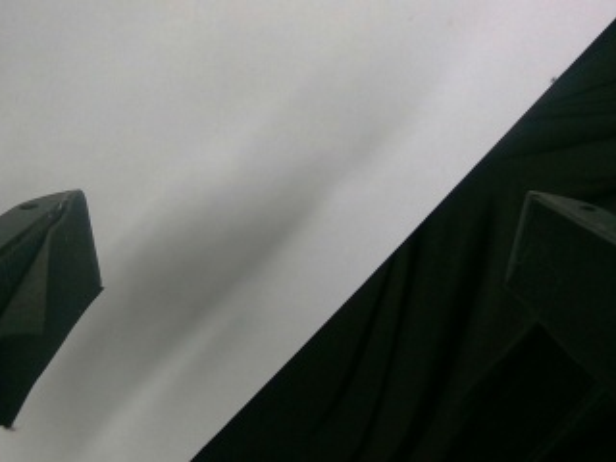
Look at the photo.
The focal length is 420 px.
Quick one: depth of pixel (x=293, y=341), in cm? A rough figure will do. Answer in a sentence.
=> I'd say 15 cm.
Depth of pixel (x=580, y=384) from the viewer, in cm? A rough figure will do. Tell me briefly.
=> About 26 cm.
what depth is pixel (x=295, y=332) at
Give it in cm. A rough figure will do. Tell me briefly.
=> Looks like 15 cm.
